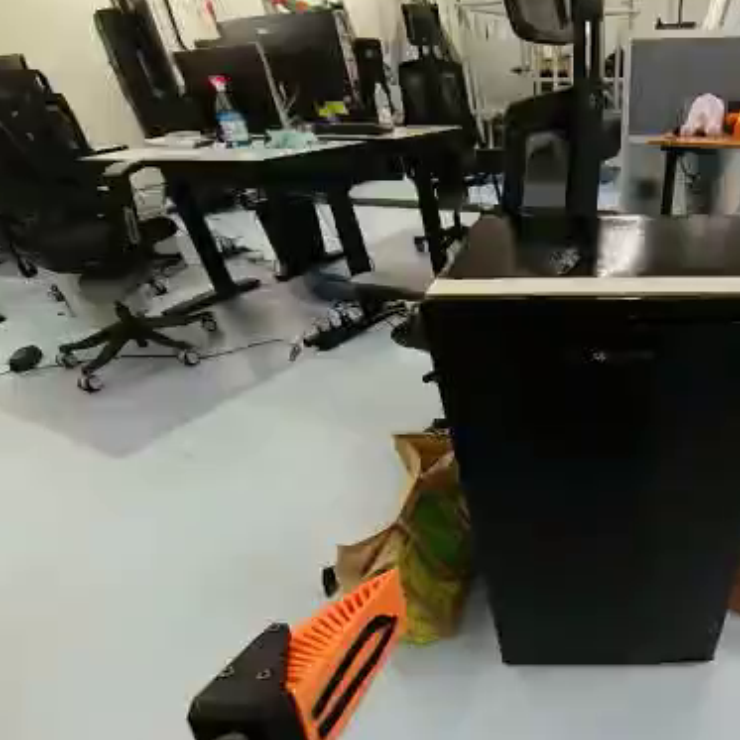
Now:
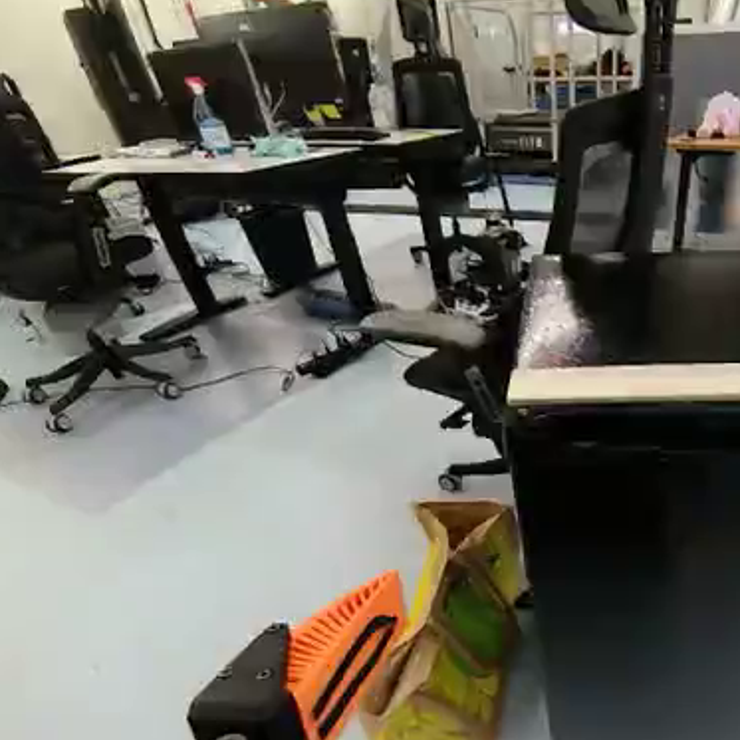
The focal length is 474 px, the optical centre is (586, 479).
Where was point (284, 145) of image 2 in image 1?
[296, 138]
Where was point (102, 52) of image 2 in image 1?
[130, 51]
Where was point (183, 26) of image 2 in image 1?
[205, 27]
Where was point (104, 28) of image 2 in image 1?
[131, 28]
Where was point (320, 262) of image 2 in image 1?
[329, 250]
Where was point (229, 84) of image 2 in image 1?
[247, 82]
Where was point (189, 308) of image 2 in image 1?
[207, 289]
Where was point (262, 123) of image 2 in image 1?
[278, 119]
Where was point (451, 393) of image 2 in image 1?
[430, 348]
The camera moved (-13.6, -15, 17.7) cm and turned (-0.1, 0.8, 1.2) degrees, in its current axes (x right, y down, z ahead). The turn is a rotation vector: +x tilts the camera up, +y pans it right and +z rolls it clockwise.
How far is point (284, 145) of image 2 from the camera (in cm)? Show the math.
Same point in image 1: (296, 138)
Lens distortion: too large to triangulate
Estimated depth: about 151.8 cm
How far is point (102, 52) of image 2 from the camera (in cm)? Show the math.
Same point in image 1: (130, 51)
Lens distortion: too large to triangulate
Estimated depth: about 268.6 cm
